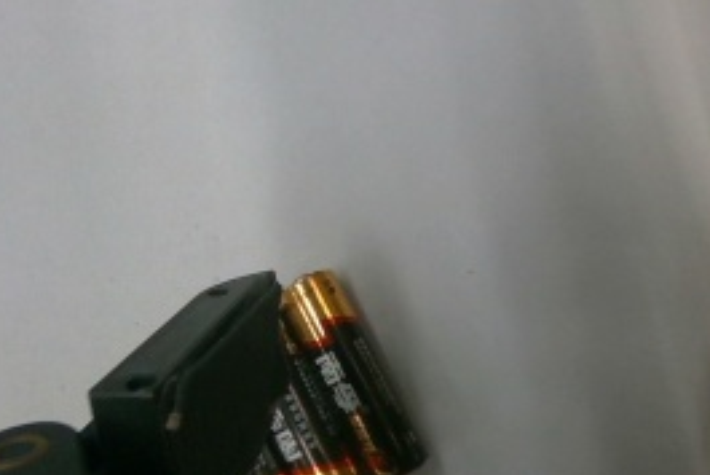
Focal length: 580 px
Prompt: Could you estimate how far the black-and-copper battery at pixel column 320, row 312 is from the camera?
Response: Roughly 0.130 metres

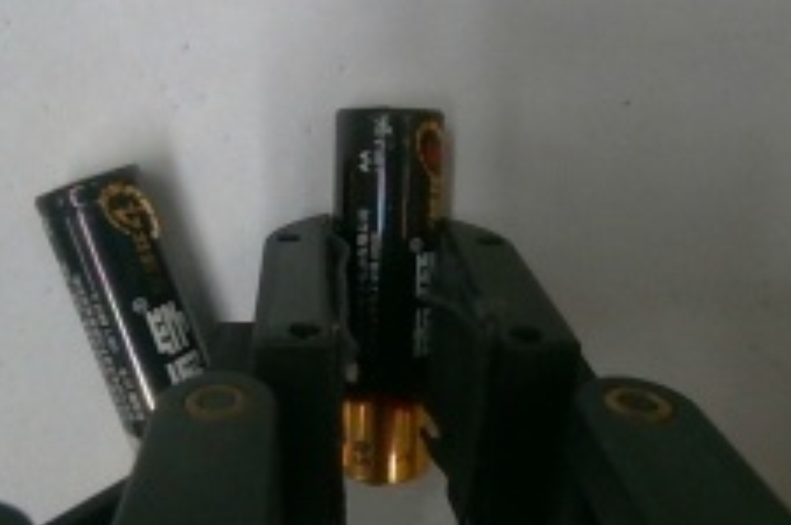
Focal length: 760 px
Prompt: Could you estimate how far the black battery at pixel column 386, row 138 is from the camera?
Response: Roughly 0.087 metres

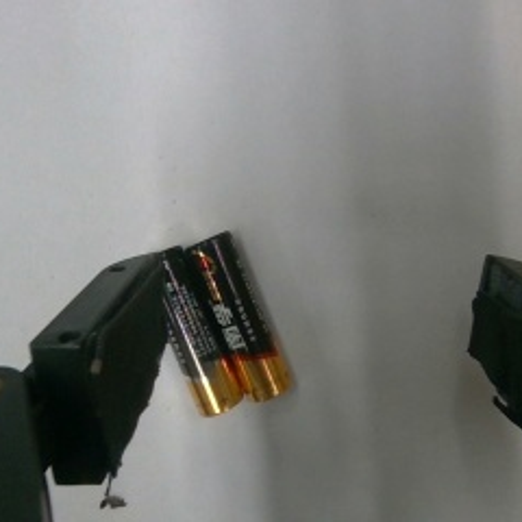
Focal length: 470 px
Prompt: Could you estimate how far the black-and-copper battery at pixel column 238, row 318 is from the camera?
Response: Roughly 0.132 metres

